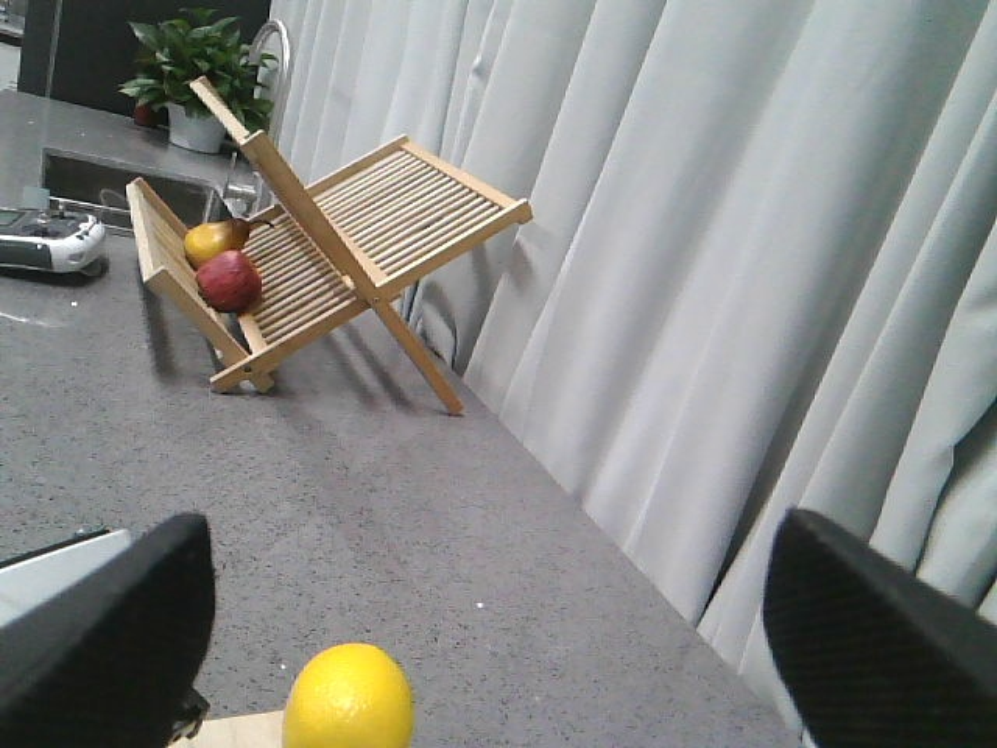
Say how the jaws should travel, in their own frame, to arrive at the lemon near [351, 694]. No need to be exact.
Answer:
left 7cm; down 21cm; forward 19cm
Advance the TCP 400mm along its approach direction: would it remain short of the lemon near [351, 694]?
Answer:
no
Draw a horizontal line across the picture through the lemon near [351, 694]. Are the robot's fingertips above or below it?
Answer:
above
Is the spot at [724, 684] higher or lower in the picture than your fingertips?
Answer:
lower
